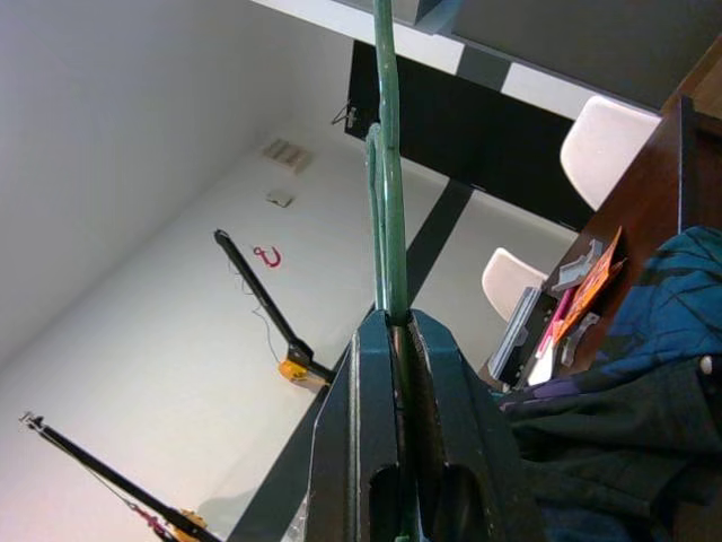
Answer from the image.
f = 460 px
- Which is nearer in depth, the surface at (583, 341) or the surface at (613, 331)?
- the surface at (613, 331)
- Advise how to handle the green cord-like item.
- Keep a steady, gentle grip on it and move slowly so that it doesn't slip or snag.
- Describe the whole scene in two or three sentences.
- A dark gripper holds a long green cord-like item in a tilted view of a room with pale walls. Two black arm-like poles with yellow parts stand on the left, and a red hook-like shape is seen against the pale background. On the right are white chairs, a brown table with assorted small items, and dark and blue fabric.
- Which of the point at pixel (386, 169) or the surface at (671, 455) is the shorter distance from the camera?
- the point at pixel (386, 169)
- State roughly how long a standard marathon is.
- A standard marathon is about 42.2 kilometres, or 26.2 miles, long.
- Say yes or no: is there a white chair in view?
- Yes, there is.
